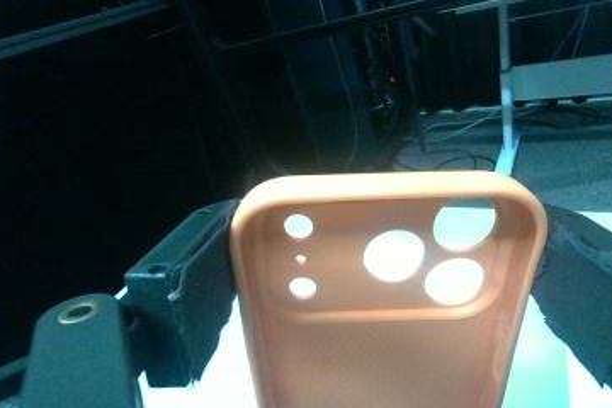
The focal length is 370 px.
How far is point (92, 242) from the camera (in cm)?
110.7
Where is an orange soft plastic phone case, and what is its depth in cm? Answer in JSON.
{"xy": [366, 340], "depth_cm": 9.9}
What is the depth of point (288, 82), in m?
1.435
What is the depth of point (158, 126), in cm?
129.2
